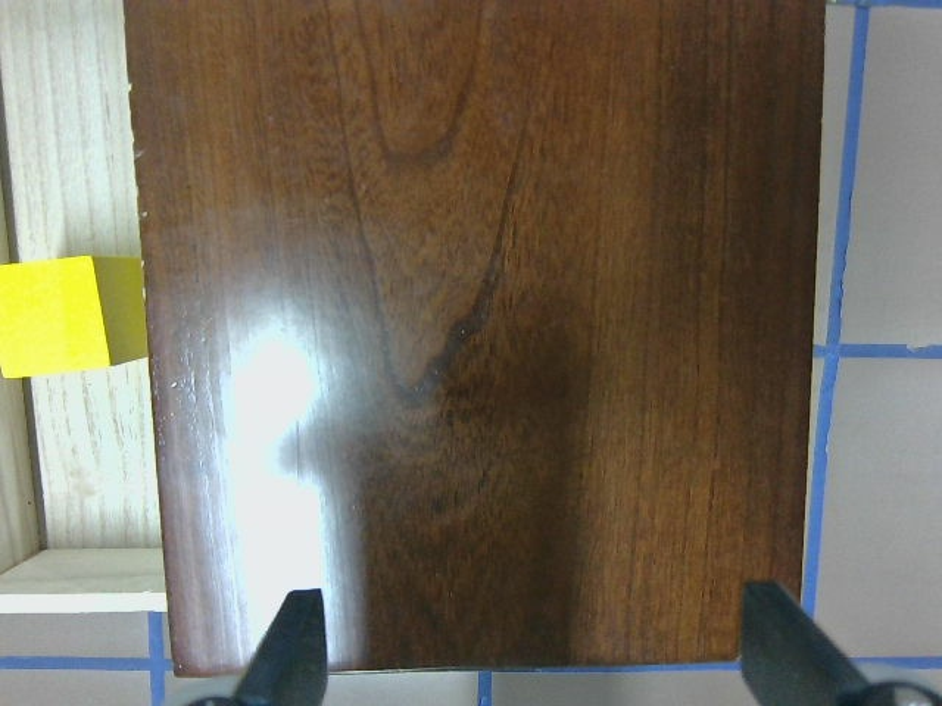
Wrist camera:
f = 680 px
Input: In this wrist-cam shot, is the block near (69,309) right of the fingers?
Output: No
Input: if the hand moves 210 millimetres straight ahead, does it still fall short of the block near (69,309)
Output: No
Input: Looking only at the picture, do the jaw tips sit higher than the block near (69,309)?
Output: No
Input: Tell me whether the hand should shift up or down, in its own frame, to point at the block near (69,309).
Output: Up
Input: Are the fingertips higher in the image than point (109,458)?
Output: No
